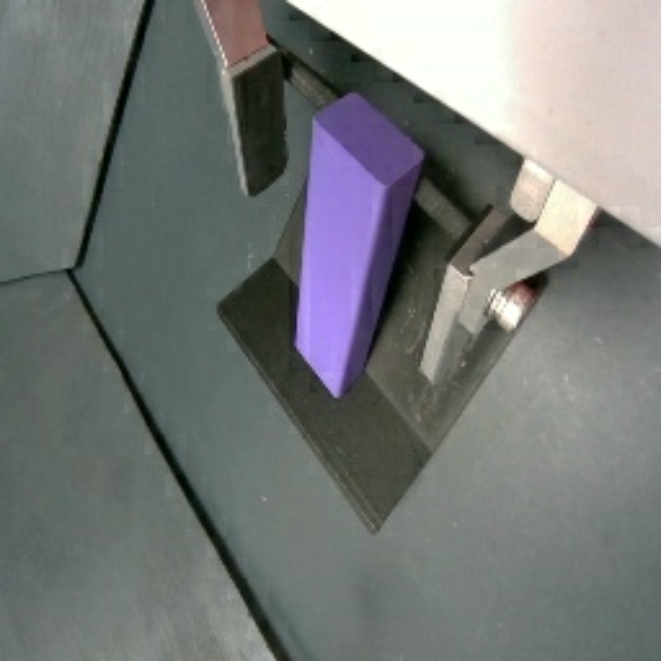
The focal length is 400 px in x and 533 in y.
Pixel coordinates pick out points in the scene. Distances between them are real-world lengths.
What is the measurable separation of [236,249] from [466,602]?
19.8 centimetres

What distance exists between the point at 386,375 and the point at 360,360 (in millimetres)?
20

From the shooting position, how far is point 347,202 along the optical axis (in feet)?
0.433

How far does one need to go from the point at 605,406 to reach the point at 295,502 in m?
0.167

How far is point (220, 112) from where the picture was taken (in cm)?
25.7

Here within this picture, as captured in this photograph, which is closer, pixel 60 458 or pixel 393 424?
pixel 393 424

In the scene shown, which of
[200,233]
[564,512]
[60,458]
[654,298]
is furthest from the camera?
[60,458]

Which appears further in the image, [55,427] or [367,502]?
[55,427]

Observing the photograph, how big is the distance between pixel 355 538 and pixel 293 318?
0.099m

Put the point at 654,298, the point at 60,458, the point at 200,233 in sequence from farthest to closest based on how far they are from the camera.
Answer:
the point at 60,458 → the point at 200,233 → the point at 654,298

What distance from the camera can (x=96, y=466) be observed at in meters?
0.298

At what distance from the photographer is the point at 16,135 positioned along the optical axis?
30.5cm

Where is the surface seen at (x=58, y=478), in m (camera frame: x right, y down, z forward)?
(-0.195, 0.082, 0.294)

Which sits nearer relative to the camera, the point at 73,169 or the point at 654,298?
the point at 654,298

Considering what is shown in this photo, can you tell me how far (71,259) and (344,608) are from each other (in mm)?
307

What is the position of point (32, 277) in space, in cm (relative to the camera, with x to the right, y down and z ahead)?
(-26.2, -3.6, 36.0)

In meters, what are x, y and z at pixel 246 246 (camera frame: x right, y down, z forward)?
(-0.048, -0.040, 0.254)

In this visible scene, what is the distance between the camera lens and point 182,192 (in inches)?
11.09

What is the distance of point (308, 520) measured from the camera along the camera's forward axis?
0.798 feet

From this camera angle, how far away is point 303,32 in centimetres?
22.2

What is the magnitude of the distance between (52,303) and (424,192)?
0.347 meters

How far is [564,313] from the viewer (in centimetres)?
16.6

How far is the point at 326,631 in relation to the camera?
24.2 cm
